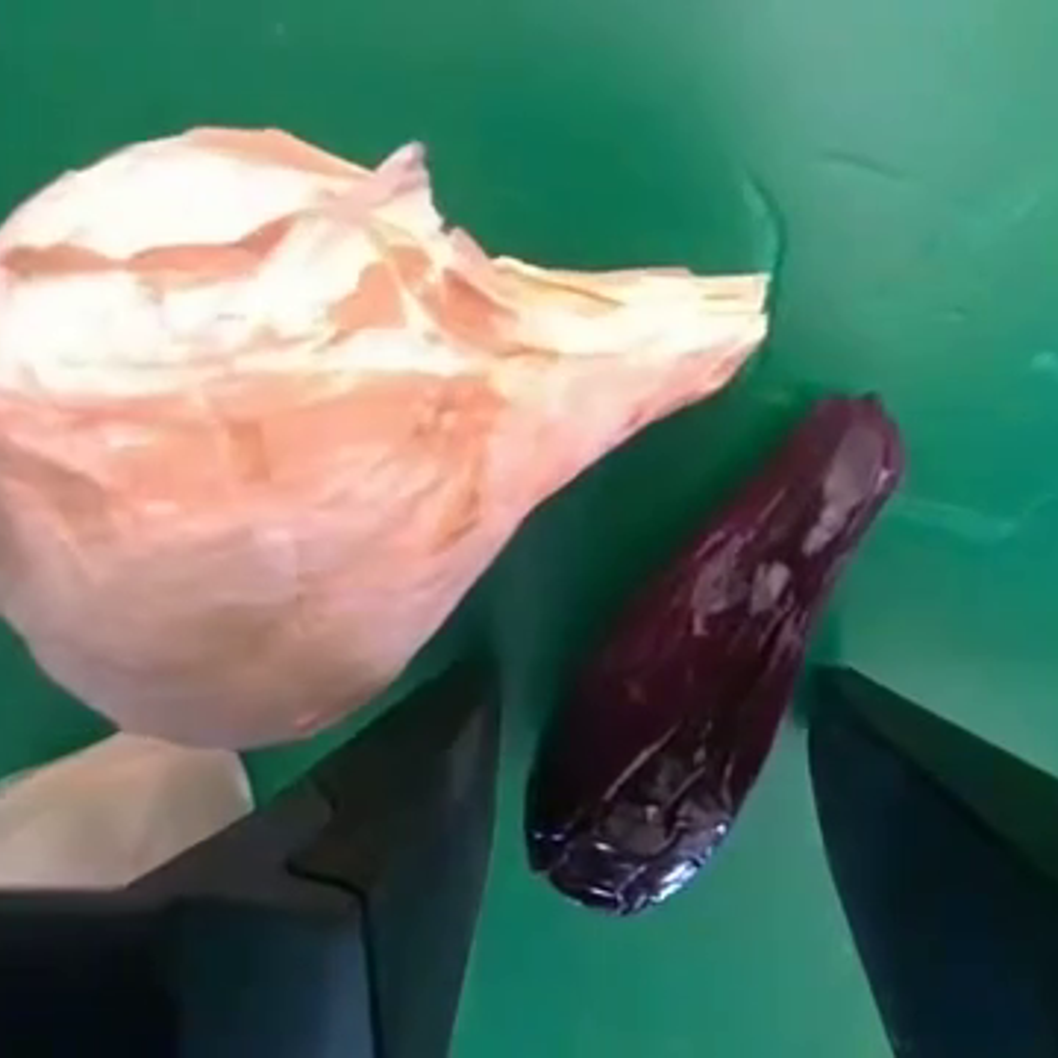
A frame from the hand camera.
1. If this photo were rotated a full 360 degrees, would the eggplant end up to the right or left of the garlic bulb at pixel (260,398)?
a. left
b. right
b
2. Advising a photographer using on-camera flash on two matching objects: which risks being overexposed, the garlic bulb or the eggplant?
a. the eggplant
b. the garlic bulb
b
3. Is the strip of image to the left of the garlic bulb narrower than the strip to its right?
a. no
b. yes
b
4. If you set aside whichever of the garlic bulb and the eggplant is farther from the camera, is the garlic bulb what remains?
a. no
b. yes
b
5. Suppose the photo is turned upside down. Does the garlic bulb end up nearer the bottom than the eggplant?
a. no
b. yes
b
